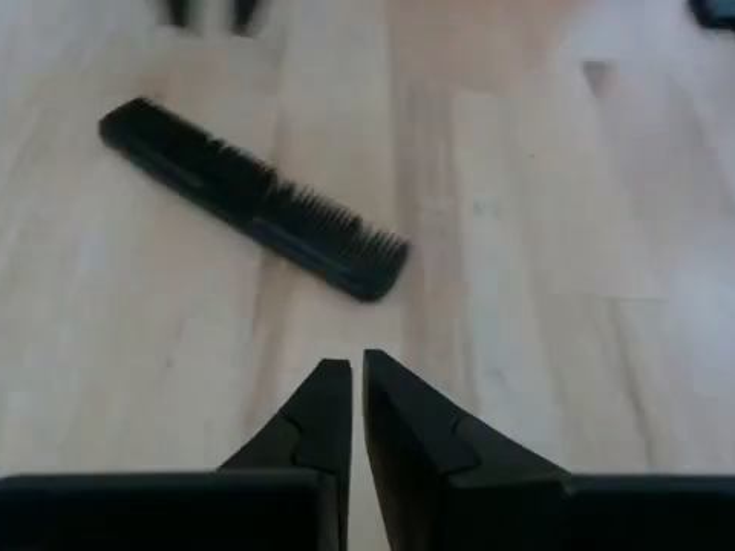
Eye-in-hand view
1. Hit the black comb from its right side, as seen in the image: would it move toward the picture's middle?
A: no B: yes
A: no
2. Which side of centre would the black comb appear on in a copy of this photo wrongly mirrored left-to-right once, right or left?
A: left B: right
B: right
